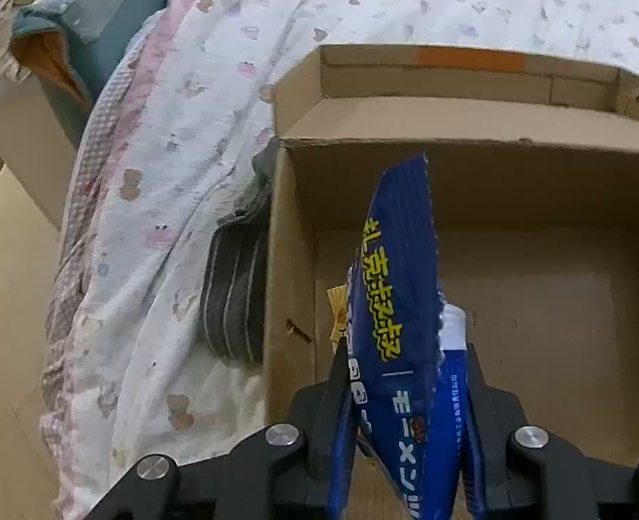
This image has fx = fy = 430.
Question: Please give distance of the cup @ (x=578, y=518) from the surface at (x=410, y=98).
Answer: The camera can't see the cup from here.

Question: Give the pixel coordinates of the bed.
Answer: (x=612, y=1)

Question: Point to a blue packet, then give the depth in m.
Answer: (x=395, y=301), 0.083 metres

